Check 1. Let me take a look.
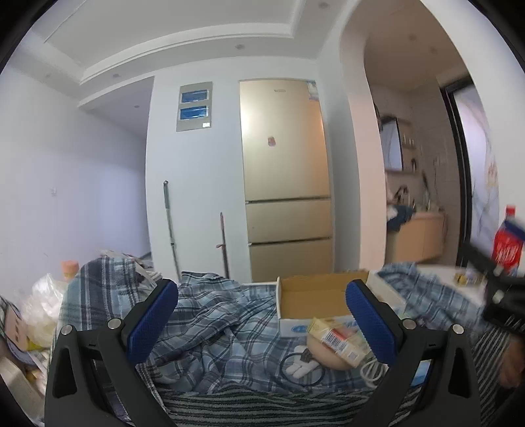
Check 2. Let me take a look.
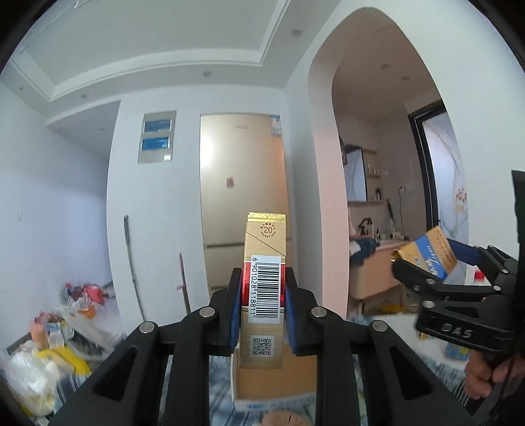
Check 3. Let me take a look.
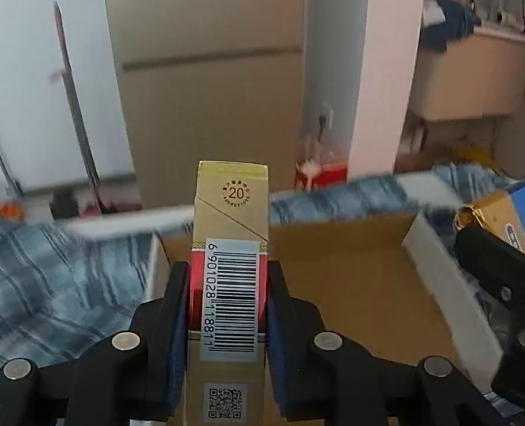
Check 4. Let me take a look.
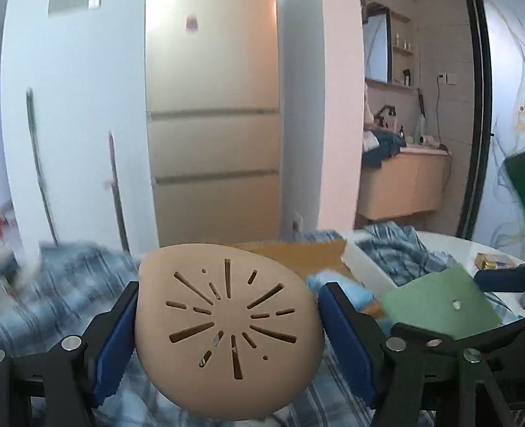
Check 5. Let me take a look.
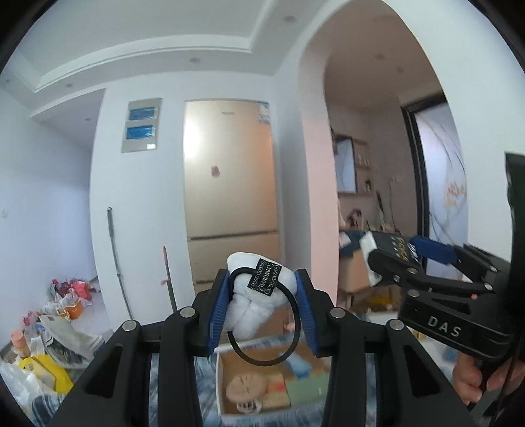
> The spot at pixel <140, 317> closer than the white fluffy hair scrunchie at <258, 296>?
No.
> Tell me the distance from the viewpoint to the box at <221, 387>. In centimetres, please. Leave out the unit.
28.4
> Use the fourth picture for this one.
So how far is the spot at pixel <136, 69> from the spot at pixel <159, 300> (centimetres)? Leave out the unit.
153.4
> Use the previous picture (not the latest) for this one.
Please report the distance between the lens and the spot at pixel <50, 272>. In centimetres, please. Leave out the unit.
30.1
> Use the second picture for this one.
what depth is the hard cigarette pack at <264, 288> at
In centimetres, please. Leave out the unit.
9.5
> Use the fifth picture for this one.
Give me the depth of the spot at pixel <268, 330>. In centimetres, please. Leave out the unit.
117.2
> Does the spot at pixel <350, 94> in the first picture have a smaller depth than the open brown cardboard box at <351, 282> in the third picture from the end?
No.
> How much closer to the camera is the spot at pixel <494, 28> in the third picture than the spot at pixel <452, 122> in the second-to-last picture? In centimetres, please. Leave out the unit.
47.7
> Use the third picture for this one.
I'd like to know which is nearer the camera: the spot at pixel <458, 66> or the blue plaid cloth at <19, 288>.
blue plaid cloth at <19, 288>
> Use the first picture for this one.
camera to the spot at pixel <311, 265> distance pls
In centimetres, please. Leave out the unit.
120.7
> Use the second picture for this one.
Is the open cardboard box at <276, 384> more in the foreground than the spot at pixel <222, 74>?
Yes.
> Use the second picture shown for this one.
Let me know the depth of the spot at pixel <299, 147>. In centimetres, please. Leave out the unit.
157.7
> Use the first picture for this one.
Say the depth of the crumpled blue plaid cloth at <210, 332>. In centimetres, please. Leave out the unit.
28.1
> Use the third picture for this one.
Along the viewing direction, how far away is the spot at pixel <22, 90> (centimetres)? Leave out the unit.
118.7
